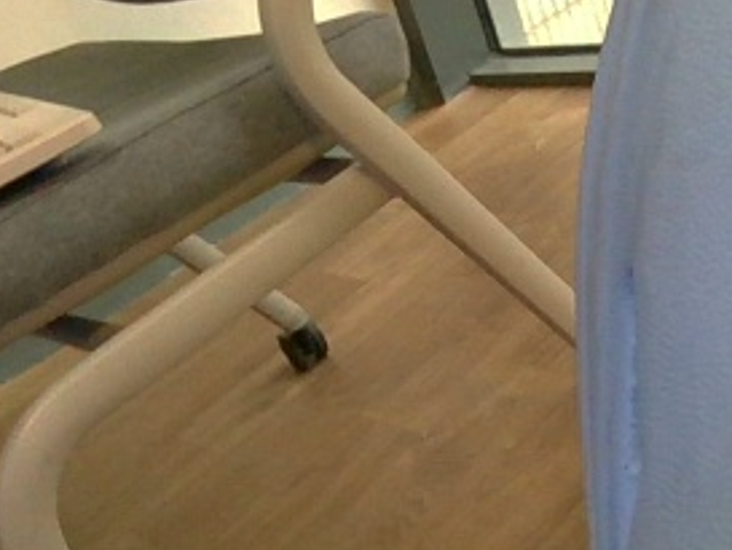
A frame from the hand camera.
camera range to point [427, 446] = 1028 mm
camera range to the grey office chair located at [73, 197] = 613 mm
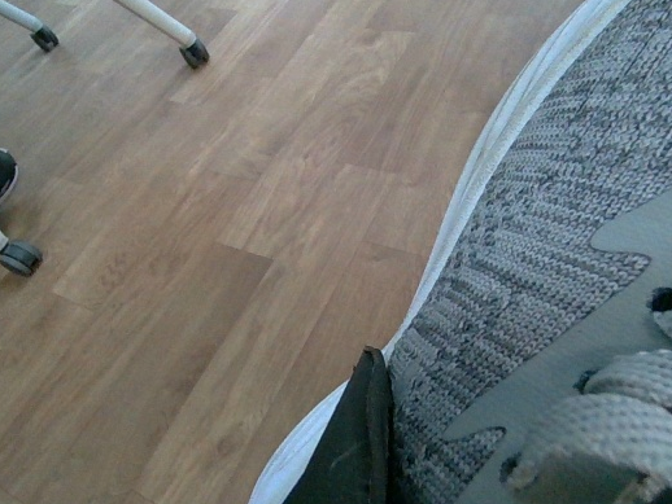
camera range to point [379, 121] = 804 mm
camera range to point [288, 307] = 654 mm
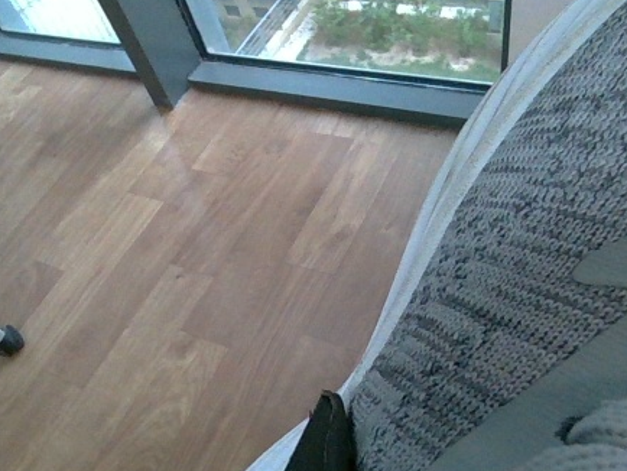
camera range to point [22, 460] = 843 mm
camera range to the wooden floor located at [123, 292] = 1025 mm
